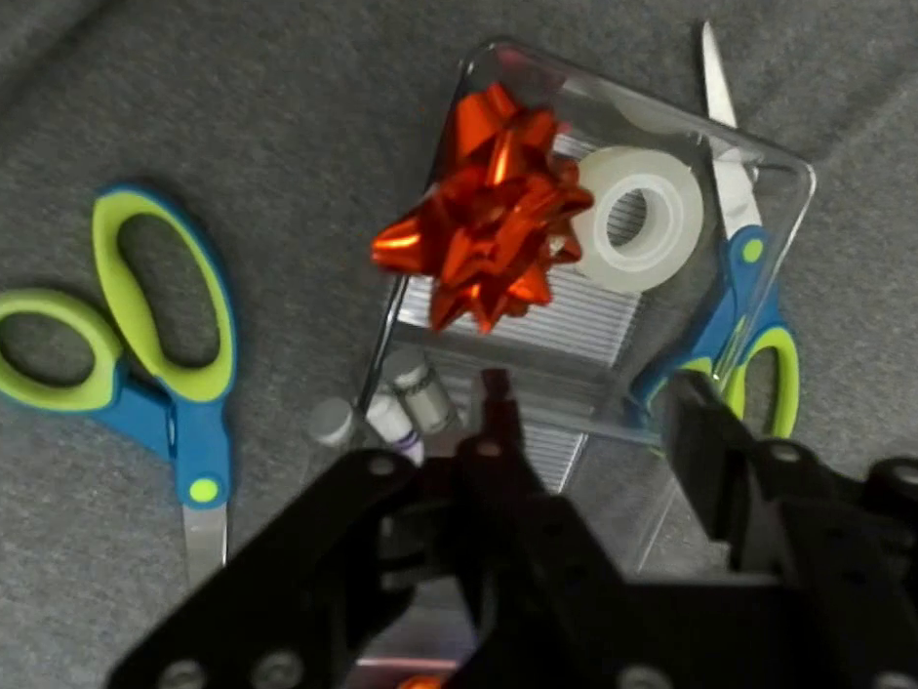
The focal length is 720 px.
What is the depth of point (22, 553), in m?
0.27
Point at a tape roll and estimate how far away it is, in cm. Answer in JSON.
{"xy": [620, 170], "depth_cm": 25.8}
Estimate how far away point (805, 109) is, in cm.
29.9
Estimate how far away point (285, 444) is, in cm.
28.6
